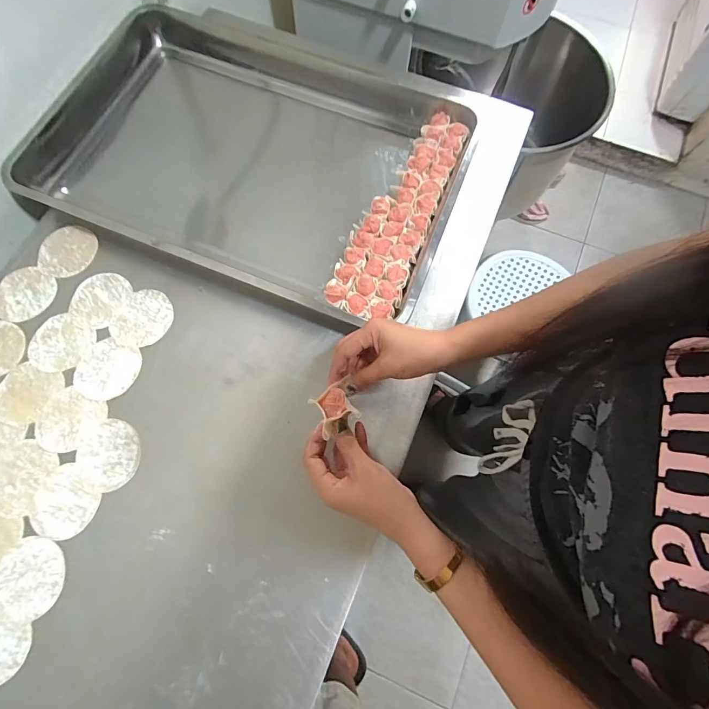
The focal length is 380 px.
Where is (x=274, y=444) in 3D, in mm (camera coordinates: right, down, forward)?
(-97, 108, 456)

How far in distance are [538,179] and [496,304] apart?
13.13 inches

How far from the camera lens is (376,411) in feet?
1.552

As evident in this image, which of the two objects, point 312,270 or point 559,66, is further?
point 559,66

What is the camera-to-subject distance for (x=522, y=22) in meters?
0.685

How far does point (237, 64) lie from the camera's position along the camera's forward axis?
2.004 ft

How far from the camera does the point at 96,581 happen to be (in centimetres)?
41.2

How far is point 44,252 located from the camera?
0.521 meters

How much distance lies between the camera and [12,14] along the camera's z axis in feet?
1.533

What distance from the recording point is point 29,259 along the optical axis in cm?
56.4

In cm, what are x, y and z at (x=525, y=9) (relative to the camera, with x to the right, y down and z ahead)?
(29.6, -59.8, 66.0)

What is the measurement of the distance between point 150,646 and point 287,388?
0.305 metres

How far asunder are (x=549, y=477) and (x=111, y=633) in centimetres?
46.5

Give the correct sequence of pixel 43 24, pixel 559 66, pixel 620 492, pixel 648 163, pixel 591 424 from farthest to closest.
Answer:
pixel 648 163, pixel 559 66, pixel 43 24, pixel 591 424, pixel 620 492

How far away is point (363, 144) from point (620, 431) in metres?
0.556

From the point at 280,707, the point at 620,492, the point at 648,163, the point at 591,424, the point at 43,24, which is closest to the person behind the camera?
the point at 620,492

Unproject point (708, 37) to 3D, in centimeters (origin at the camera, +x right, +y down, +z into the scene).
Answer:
(108.2, -97.0, 117.5)

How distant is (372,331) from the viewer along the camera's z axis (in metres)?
0.372

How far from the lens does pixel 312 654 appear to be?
15.65 inches

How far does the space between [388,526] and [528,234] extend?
55.01 inches

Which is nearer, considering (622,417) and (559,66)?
(622,417)

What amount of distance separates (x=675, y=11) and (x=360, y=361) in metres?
2.124
